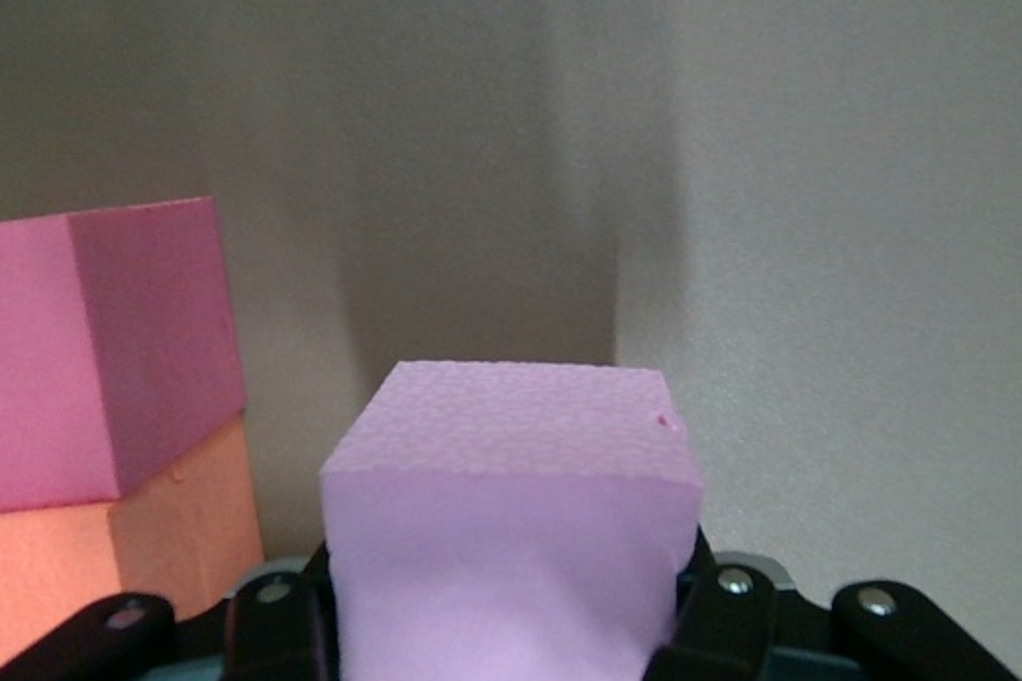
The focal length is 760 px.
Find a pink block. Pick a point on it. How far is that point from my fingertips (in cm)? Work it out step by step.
Where the fingertips would meet: at (523, 507), depth: about 16.4 cm
Pink block: at (91, 366), depth: about 15.1 cm
Forward = object depth - fingertip depth = 15.1 - 16.4 = -1.3 cm
Right of the fingertips: about -8.6 cm
Down from the fingertips: about -3.3 cm
Distance = sqrt(forward^2 + right^2 + down^2) = sqrt((-1.3)^2 + (-8.6)^2 + (-3.3)^2) = 9.3 cm
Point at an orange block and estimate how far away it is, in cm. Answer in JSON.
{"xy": [179, 540], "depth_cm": 17.6}
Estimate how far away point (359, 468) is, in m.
0.119
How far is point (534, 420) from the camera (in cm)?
14.2
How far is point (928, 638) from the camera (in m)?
0.098
